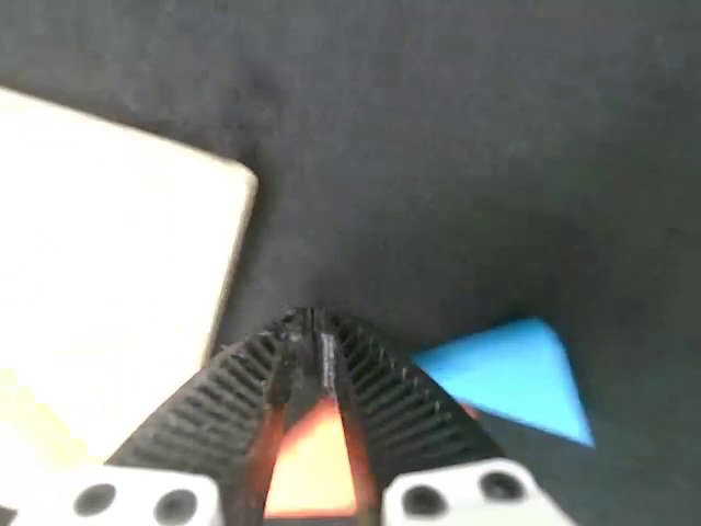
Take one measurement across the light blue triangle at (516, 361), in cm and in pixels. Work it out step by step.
True size ≈ 2.6 cm
Opposite edges: (498, 416), (531, 319)
Size in pixels = √((531 − 498)² + (416 − 319)²) = 102 px
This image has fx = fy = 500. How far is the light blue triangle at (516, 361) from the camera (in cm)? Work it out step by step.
Distance = focal length × true size ÷ size in pixels = 500 × 2.6 ÷ 102 = 12.7 cm
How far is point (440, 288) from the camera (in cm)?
12.2
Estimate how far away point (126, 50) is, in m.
0.10
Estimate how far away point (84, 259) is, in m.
0.12
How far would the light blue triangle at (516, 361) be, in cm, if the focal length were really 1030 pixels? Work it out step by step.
Distance = focal length × true size ÷ size in pixels = 1030 × 2.6 ÷ 102 = 26.3 cm
